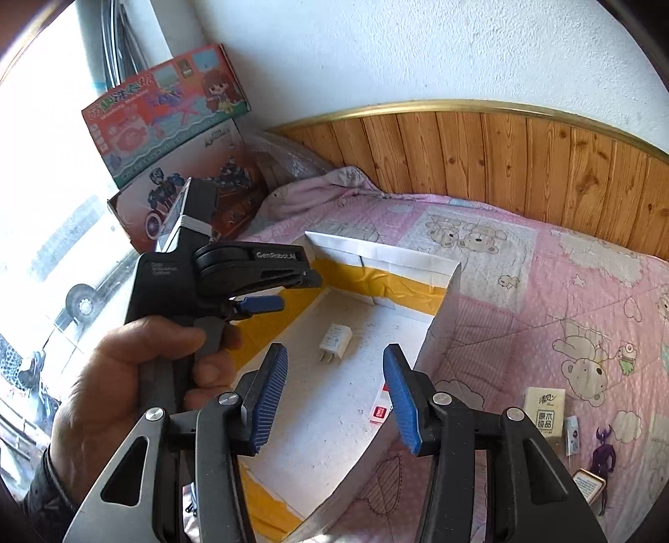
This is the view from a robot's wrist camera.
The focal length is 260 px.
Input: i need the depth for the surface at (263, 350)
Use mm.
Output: That's 355 mm.
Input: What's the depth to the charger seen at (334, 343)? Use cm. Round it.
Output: The camera is 34 cm from the charger seen at (334, 343).
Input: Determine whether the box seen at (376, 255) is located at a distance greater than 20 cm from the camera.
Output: yes
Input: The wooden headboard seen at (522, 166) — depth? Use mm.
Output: The camera is 357 mm from the wooden headboard seen at (522, 166).
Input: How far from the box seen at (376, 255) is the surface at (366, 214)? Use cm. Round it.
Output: Somewhere around 31 cm.
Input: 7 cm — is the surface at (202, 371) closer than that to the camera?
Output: no
